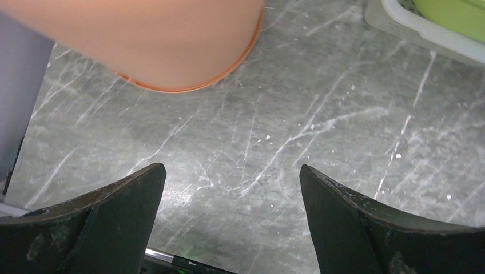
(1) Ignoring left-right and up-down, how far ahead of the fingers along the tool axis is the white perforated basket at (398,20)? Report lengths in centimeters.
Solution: 17.6 cm
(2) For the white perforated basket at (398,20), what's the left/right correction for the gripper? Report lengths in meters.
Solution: 0.167 m to the right
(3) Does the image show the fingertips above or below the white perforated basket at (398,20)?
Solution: below
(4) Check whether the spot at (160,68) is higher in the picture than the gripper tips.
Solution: yes
